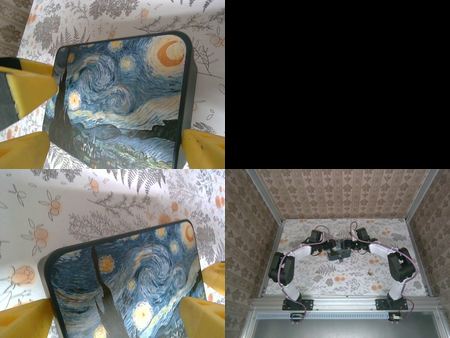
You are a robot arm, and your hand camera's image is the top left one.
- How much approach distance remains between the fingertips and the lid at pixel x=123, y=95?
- Along the tool axis, the lid at pixel x=123, y=95 sits beyond the tool tip by 3.7cm.
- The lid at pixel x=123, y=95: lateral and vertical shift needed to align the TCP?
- To point right at the lid at pixel x=123, y=95, I need to shift 0.8cm to the right and 1.2cm up.
